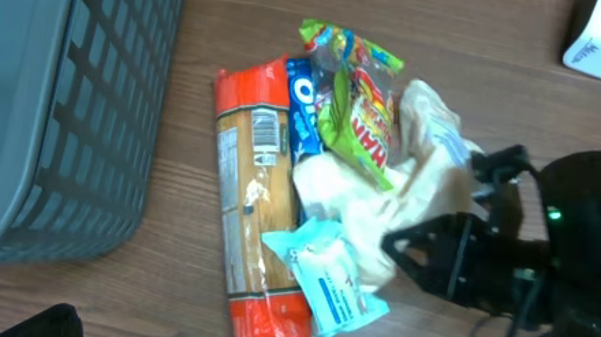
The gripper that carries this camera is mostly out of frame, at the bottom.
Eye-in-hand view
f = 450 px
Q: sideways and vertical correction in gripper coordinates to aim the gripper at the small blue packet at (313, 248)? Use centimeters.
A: To center the small blue packet at (313, 248) on the tool axis, the gripper moves 0.3 centimeters right and 16.5 centimeters down.
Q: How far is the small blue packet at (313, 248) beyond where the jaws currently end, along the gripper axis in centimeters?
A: The fingertips would draw level with the small blue packet at (313, 248) after a forward move of 26.0 centimeters.
